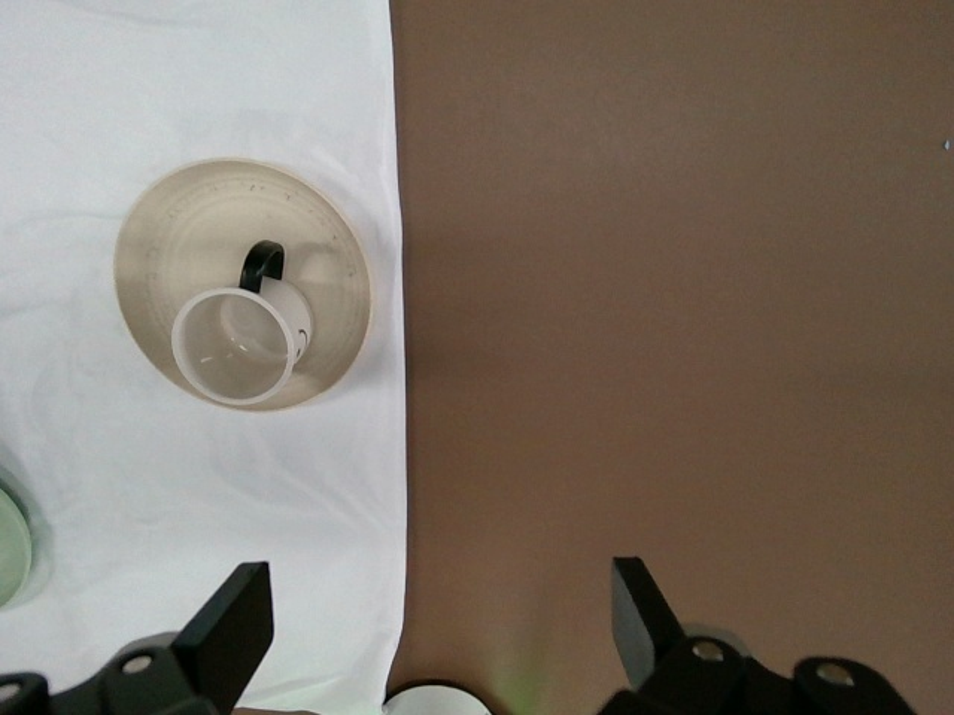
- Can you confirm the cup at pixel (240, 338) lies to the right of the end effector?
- no
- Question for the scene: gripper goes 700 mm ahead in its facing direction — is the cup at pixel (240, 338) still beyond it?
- no
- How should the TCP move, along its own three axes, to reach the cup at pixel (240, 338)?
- 211 mm to the left, 35 mm up, 386 mm forward
